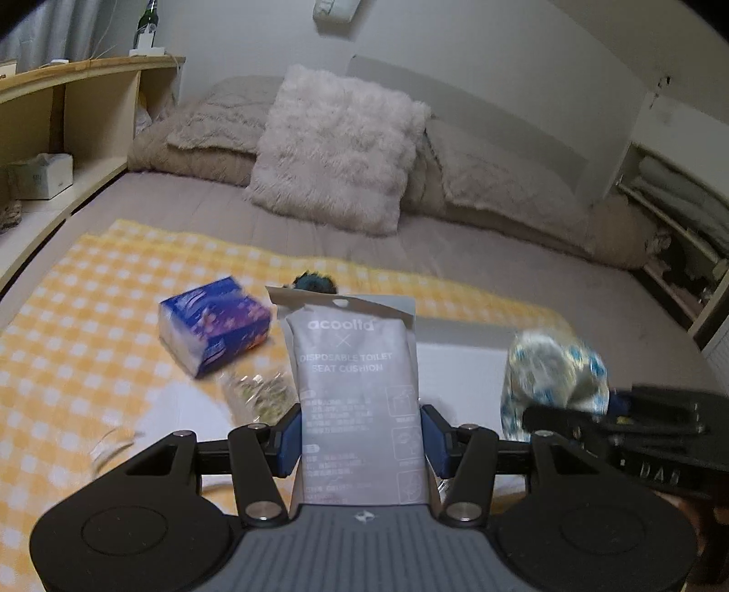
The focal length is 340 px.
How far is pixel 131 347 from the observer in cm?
34.1

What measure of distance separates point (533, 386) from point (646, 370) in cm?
83.8

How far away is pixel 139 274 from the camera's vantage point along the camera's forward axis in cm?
42.9

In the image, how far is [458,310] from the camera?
609 millimetres

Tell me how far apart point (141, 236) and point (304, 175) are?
14.27 inches

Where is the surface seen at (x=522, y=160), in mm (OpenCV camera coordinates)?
(609, -659, 1081)

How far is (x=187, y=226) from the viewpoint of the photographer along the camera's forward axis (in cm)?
56.8

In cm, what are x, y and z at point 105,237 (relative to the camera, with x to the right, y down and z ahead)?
(-44.8, -16.7, 44.9)

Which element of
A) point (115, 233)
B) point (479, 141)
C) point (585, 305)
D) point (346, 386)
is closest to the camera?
point (346, 386)

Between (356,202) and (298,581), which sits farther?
(356,202)

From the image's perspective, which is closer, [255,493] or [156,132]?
[255,493]

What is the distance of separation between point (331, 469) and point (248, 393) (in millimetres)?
227

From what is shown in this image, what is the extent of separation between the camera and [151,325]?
1.234ft

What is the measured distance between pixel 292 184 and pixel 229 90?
412mm

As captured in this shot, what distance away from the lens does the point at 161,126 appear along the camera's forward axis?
2.086 ft

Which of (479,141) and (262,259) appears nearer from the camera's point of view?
(262,259)

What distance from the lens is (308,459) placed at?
120 millimetres

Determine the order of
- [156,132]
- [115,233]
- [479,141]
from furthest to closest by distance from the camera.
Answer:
[479,141], [156,132], [115,233]

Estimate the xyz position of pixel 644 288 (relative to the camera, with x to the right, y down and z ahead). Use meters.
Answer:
(1.317, -0.206, 1.179)

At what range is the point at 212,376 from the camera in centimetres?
36.4

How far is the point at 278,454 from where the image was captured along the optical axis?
0.328 ft

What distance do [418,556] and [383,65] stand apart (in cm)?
129.0

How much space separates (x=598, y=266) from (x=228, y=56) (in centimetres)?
160.7
